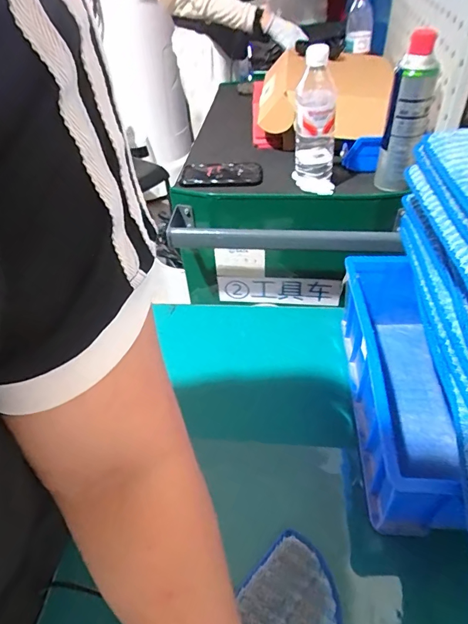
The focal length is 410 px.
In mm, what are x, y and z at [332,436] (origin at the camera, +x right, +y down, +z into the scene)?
(128, 162, 535)

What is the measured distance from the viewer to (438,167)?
1.550 ft

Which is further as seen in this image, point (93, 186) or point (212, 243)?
point (212, 243)

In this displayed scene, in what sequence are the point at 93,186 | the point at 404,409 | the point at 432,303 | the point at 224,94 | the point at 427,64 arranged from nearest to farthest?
the point at 93,186 → the point at 432,303 → the point at 404,409 → the point at 427,64 → the point at 224,94

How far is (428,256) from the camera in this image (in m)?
0.532

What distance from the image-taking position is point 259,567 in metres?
0.428

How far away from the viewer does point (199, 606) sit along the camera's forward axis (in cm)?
23.5

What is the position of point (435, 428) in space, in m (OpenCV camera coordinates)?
(0.260, 0.150, 0.532)

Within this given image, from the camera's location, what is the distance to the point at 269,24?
115.7 centimetres

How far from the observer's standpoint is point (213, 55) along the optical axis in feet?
4.387

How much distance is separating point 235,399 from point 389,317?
28.6cm

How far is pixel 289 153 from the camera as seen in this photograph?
33.69 inches

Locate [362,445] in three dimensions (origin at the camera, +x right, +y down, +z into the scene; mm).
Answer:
(160, 166, 514)

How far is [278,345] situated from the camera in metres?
0.659

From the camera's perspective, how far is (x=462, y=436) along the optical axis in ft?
1.251

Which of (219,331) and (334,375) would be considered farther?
(219,331)

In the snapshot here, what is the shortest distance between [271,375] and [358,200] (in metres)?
0.349

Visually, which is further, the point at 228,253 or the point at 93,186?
the point at 228,253

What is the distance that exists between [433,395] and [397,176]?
0.386 metres

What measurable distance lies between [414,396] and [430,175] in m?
0.289

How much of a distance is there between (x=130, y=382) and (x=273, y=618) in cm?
33.8

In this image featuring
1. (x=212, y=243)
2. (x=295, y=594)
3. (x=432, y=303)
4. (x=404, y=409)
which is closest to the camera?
(x=295, y=594)

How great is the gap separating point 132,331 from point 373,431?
1.402 ft
